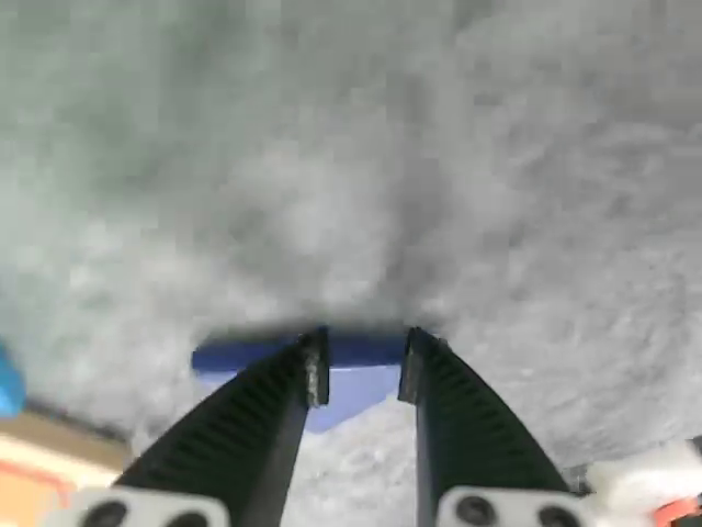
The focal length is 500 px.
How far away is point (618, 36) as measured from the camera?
0.285ft

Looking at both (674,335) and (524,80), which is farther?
(674,335)

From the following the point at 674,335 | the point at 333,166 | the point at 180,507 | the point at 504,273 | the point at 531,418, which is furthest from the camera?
the point at 531,418

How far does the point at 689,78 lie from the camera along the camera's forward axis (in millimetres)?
95

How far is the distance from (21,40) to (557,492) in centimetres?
10.6

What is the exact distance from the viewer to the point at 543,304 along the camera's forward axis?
5.29 inches

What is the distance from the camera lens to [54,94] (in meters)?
0.080

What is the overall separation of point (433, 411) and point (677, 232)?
79 millimetres

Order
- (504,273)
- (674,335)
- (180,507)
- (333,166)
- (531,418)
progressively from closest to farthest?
(180,507), (333,166), (504,273), (674,335), (531,418)

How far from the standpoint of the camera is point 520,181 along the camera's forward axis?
0.105 meters

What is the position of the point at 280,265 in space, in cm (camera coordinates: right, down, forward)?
(-1.4, 0.2, 11.1)

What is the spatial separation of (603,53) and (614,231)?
0.153ft

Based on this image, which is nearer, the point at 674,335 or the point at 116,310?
the point at 116,310

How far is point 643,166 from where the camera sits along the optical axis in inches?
4.23

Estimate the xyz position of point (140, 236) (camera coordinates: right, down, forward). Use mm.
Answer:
(-41, -4, 101)

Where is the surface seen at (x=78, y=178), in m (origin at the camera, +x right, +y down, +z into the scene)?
(-0.048, -0.014, 0.090)

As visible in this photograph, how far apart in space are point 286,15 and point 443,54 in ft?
0.089

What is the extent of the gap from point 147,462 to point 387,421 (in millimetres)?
97

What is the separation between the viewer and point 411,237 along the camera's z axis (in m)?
0.112

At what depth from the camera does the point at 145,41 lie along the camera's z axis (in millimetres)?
76

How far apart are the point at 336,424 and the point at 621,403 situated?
105mm

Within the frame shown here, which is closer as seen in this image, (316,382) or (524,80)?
(524,80)

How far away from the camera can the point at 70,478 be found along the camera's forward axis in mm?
137
